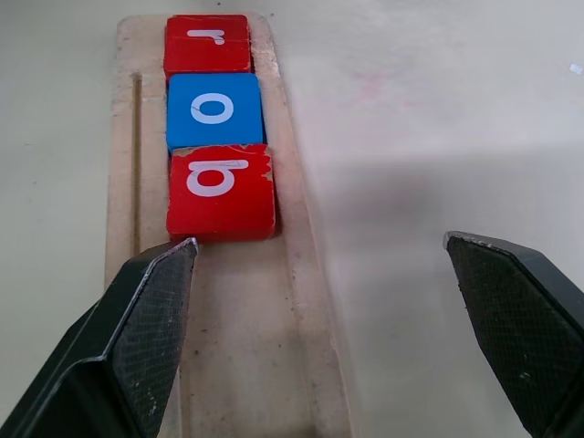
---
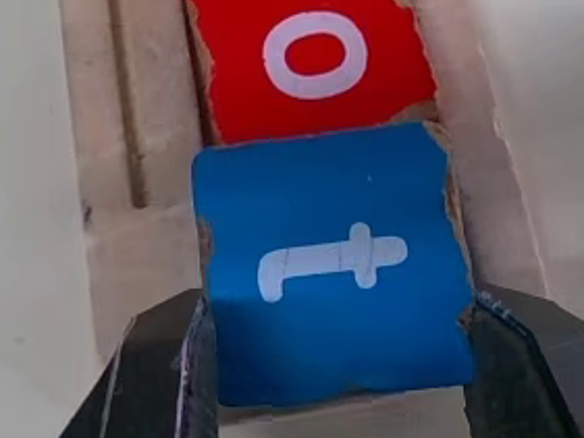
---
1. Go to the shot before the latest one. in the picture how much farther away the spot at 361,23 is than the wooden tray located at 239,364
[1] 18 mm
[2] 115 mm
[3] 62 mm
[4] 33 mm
[3] 62 mm
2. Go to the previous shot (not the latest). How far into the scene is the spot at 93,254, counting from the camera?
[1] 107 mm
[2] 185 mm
[1] 107 mm
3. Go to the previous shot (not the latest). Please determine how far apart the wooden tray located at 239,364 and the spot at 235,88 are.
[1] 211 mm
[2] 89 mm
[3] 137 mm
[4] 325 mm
[2] 89 mm
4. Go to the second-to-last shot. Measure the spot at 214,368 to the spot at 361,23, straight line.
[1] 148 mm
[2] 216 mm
[1] 148 mm
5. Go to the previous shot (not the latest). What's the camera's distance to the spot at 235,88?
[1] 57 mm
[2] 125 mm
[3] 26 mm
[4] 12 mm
[2] 125 mm
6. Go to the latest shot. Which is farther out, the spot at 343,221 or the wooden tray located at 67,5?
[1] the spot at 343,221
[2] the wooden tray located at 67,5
[2] the wooden tray located at 67,5
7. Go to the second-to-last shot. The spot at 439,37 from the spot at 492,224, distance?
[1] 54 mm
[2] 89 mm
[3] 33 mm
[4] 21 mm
[2] 89 mm
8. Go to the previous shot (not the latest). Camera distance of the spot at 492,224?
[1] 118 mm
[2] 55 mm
[1] 118 mm
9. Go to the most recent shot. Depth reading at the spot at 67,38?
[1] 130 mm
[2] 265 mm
[1] 130 mm
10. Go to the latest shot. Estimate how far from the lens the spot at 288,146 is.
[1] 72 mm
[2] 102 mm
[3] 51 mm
[2] 102 mm
